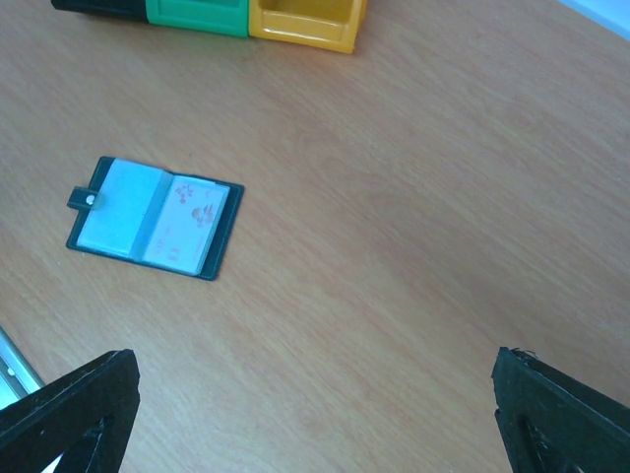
Which way should the gripper move sideways to line up with the navy-blue bifold card holder at pixel (148, 216), left or right?
=> left
where is the white VIP credit card at pixel (180, 240) relative to the navy-blue bifold card holder at pixel (148, 216) in camera left/right, up/down, forward/back terms? Measure in cm. Use signs: + is right and down and forward.
=> 3.5, 2.4, -0.7
